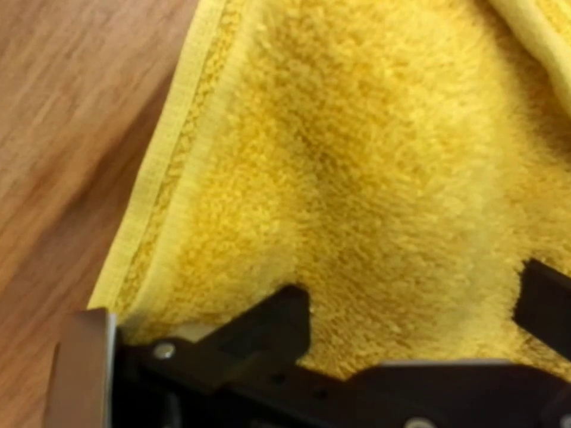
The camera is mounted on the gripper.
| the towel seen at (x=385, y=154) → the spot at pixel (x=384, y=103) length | 1.4cm. |
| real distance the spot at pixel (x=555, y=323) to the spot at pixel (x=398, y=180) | 6.2cm. |
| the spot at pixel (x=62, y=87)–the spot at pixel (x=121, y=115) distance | 1.5cm. |
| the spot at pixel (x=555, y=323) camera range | 12.0cm. |
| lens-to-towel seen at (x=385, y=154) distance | 11.9cm. |
